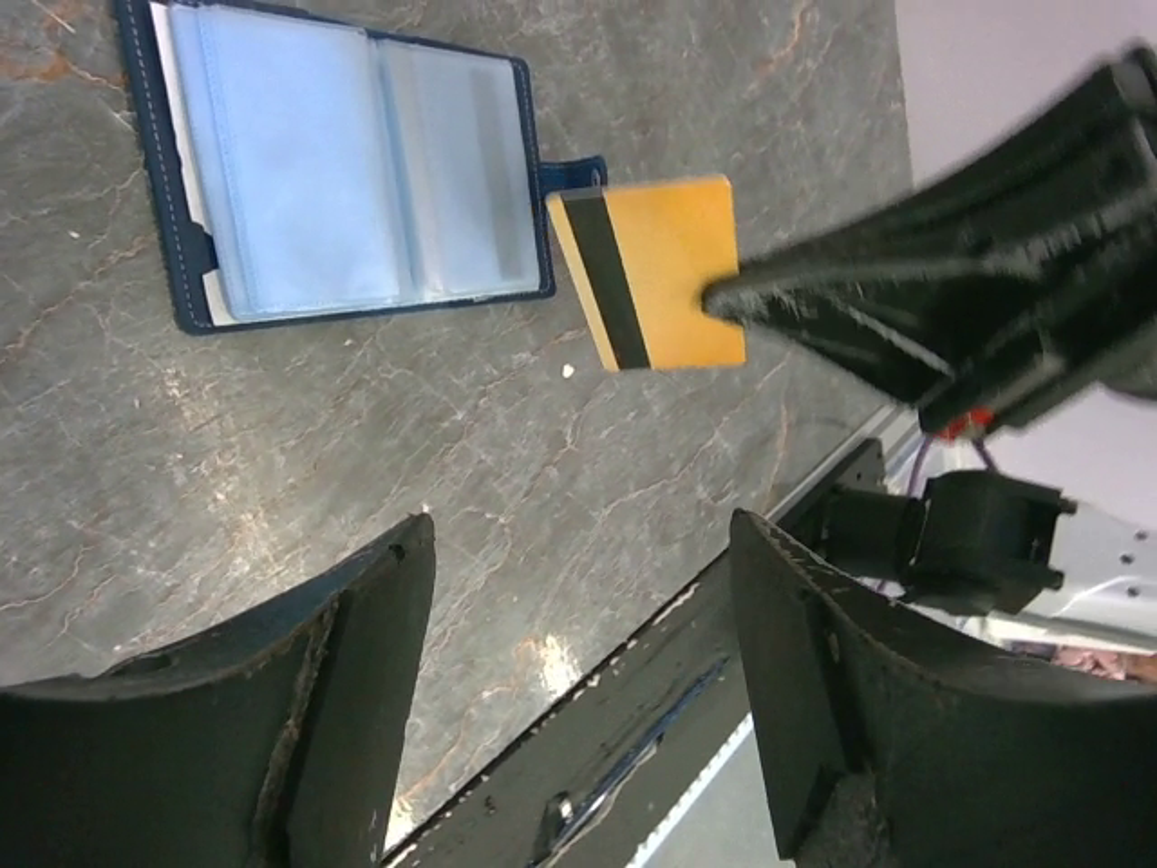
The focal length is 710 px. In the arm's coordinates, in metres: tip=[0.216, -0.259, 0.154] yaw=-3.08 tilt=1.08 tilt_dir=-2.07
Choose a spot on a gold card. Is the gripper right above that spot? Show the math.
Gold card: pixel (644, 245)
Spot straight below the gripper: (297, 484)
Gap right in the picture ~ 0.063 m
Gap up in the picture ~ 0.076 m
Picture right, in the arm's axes = (cos(yaw), sin(yaw)) = (cos(-3.08), sin(-3.08)) = (-0.998, -0.062)
Picture up, in the arm's axes = (-sin(yaw), cos(yaw)) = (0.062, -0.998)
Move = gap right * picture right + gap up * picture up = 0.063 * (-0.998, -0.062) + 0.076 * (0.062, -0.998) = (-0.058, -0.080) m
Goal = tip + move = (0.216, -0.259) + (-0.058, -0.080) = (0.158, -0.339) m
Distance to move = sqrt((-0.058)**2 + (-0.080)**2) = 0.099 m
Lined up (within 0.02 m)? 0.099 >= 0.02, so no
